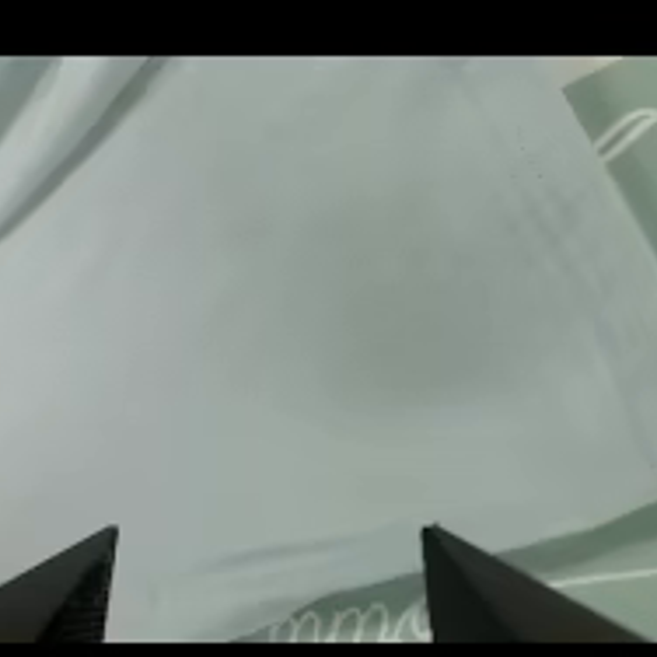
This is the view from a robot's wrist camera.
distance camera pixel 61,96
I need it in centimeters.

About 34.0 centimeters.

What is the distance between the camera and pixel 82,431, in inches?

About 14.0 inches.

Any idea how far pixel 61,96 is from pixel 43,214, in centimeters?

About 5.1 centimeters.

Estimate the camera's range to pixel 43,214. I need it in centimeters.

About 35.5 centimeters.

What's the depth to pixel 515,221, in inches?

About 9.7 inches.

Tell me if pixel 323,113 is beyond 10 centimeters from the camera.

Yes.

